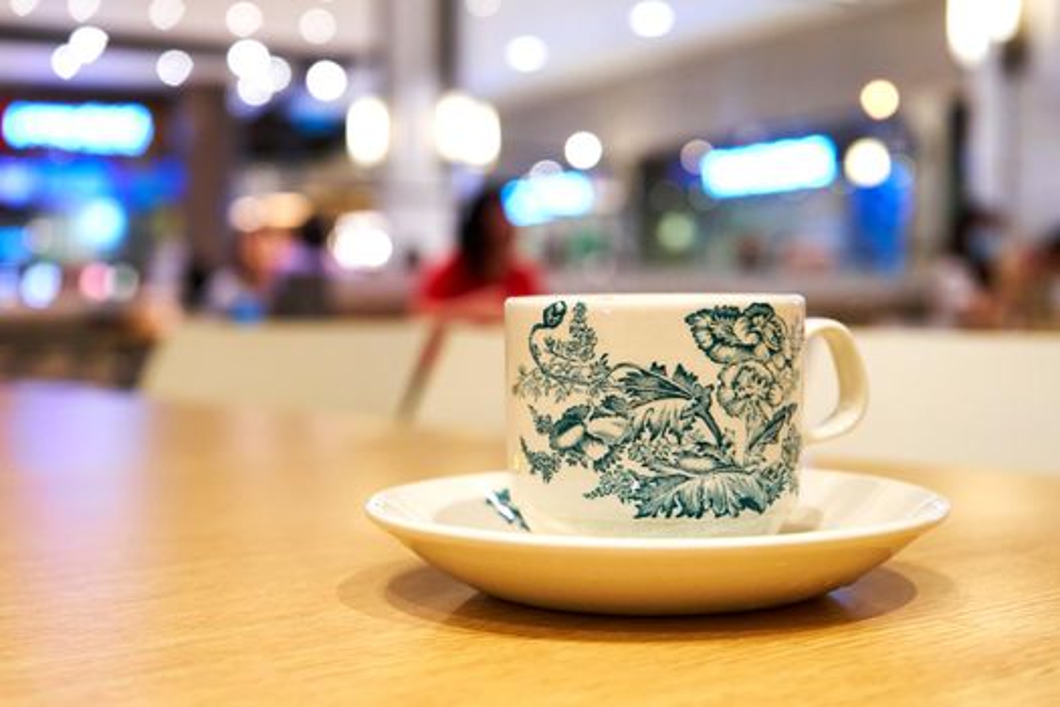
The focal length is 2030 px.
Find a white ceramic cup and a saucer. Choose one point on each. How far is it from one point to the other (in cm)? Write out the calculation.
White ceramic cup: at (667, 409), depth ≈ 52.5 cm
Saucer: at (661, 566), depth ≈ 47.4 cm
Offset in the image plane ≈ 3.6 cm
Depth offset = 52.5 - 47.4 = 5.1 cm
Distance = √(offset in the image plane² + depth offset²) = √(3.6² + 5.1²) = 6.2 cm
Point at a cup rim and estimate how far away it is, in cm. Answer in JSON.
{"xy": [657, 299], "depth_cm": 52.7}
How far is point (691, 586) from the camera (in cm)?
48.0
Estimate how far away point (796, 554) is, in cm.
47.8
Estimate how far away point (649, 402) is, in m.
0.53
